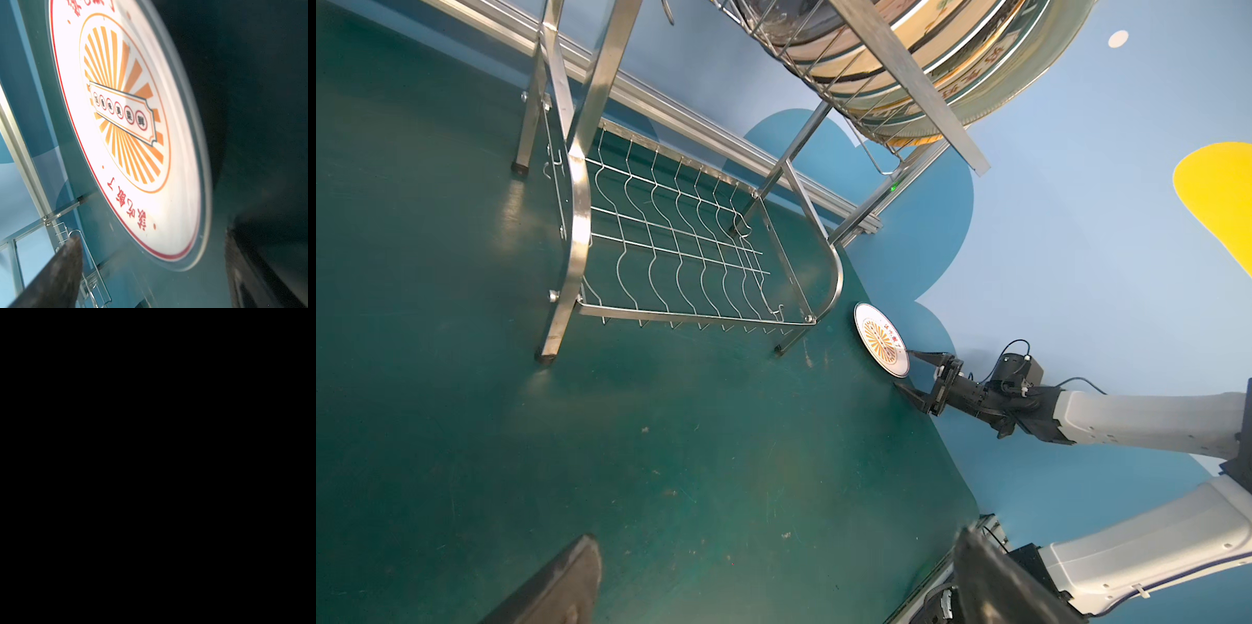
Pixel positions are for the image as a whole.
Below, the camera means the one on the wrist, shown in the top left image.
Horizontally, the orange-sunburst white plate located at x=123, y=99 is offset from the gripper to the left.
In the pointing direction, the distance still to close between the jaws and the orange-sunburst white plate located at x=123, y=99 is 2.4 inches.
For pointing at the orange-sunburst white plate located at x=123, y=99, the required shift in the wrist image is up.
